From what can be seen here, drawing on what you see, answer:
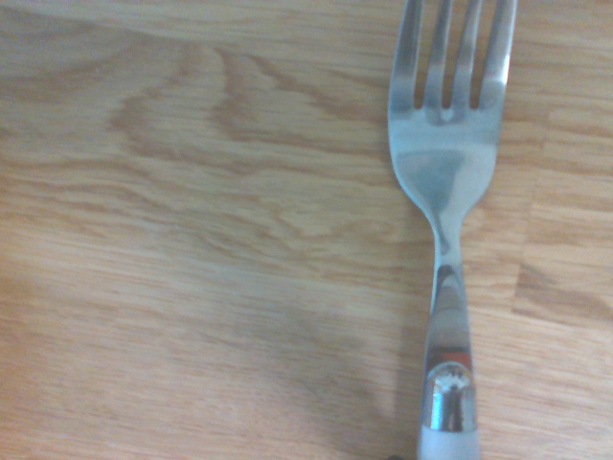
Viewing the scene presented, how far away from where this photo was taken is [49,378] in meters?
0.146

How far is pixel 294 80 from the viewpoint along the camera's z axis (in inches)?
5.51

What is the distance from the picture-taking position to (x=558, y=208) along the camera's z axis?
14.2 cm

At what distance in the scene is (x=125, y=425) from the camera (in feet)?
0.481

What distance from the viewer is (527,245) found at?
0.143 m

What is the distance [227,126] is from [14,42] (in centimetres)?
5.4

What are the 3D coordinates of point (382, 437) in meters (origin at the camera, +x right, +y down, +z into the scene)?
(0.019, 0.053, 0.146)

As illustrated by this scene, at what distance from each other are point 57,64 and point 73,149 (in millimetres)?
20

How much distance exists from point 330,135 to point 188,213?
0.040 m

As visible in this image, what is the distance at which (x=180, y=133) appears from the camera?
14.1 centimetres

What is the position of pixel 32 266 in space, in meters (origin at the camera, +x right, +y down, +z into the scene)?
(-0.068, 0.010, 0.144)

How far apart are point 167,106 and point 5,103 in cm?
3.9

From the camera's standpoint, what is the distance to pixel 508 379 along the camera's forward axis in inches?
5.71

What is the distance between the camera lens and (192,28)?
13.9 cm

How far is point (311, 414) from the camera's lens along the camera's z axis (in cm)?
14.6

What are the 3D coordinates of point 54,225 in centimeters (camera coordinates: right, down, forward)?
(-6.2, 0.0, 14.4)

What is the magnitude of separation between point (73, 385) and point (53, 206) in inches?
1.77

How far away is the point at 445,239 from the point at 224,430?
0.238 ft
